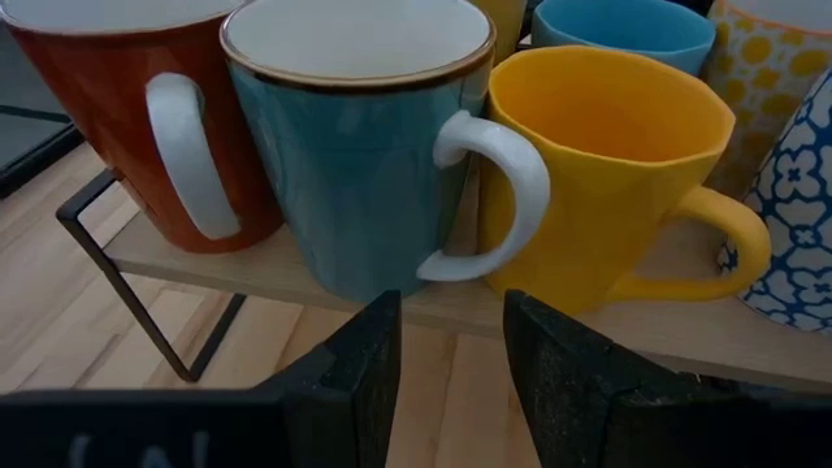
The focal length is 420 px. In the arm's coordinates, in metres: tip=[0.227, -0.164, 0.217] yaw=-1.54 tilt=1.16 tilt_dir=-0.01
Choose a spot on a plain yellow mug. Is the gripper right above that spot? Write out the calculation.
Plain yellow mug: pixel (611, 169)
Where the gripper would land: below the picture
Gap right in the picture ≈ 0.045 m
Gap up in the picture ≈ 0.039 m
Picture right, in the arm's axes = (cos(yaw), sin(yaw)) = (cos(-1.54), sin(-1.54)) = (0.031, -1.000)
Picture up, in the arm's axes = (-sin(yaw), cos(yaw)) = (1.000, 0.031)
Move = gap right × picture right + gap up × picture up = 0.045 × (0.031, -1.000) + 0.039 × (1.000, 0.031) = (0.040, -0.044) m
Goal = tip + move = (0.227, -0.164) + (0.040, -0.044) = (0.267, -0.208) m
Length of the move = √(0.040² + (-0.044)²) = 0.059 m
Lined up (within 0.02 m)? 0.059 ≥ 0.02, so no
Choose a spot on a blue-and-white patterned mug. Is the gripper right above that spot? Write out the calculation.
Blue-and-white patterned mug: pixel (800, 195)
Where the gripper would land: below the picture
Gap right in the picture ≈ 0.148 m
Gap up in the picture ≈ 0.071 m
Picture right, in the arm's axes = (cos(yaw), sin(yaw)) = (cos(-1.54), sin(-1.54)) = (0.031, -1.000)
Picture up, in the arm's axes = (-sin(yaw), cos(yaw)) = (1.000, 0.031)
Move = gap right × picture right + gap up × picture up = 0.148 × (0.031, -1.000) + 0.071 × (1.000, 0.031) = (0.076, -0.146) m
Goal = tip + move = (0.227, -0.164) + (0.076, -0.146) = (0.303, -0.310) m
Length of the move = √(0.076² + (-0.146)²) = 0.165 m
Lined up (within 0.02 m)? 0.165 ≥ 0.02, so no
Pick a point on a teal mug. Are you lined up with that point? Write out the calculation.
Teal mug: pixel (351, 143)
Where the gripper would land: below the picture
Gap right in the picture ≈ -0.033 m
Gap up in the picture ≈ 0.047 m
Picture right, in the arm's axes = (cos(yaw), sin(yaw)) = (cos(-1.54), sin(-1.54)) = (0.031, -1.000)
Picture up, in the arm's axes = (-sin(yaw), cos(yaw)) = (1.000, 0.031)
Move = gap right × picture right + gap up × picture up = -0.033 × (0.031, -1.000) + 0.047 × (1.000, 0.031) = (0.046, 0.034) m
Goal = tip + move = (0.227, -0.164) + (0.046, 0.034) = (0.273, -0.130) m
Length of the move = √(0.046² + 0.034²) = 0.057 m
Lined up (within 0.02 m)? 0.057 ≥ 0.02, so no
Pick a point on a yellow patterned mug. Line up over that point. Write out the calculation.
Yellow patterned mug: pixel (767, 65)
Where the gripper would land: below the picture
Gap right in the picture ≈ 0.154 m
Gap up in the picture ≈ 0.134 m
Picture right, in the arm's axes = (cos(yaw), sin(yaw)) = (cos(-1.54), sin(-1.54)) = (0.031, -1.000)
Picture up, in the arm's axes = (-sin(yaw), cos(yaw)) = (1.000, 0.031)
Move = gap right × picture right + gap up × picture up = 0.154 × (0.031, -1.000) + 0.134 × (1.000, 0.031) = (0.139, -0.150) m
Goal = tip + move = (0.227, -0.164) + (0.139, -0.150) = (0.366, -0.314) m
Length of the move = √(0.139² + (-0.150)²) = 0.205 m
Lined up before the move (within 0.02 m)? 0.205 ≥ 0.02, so no
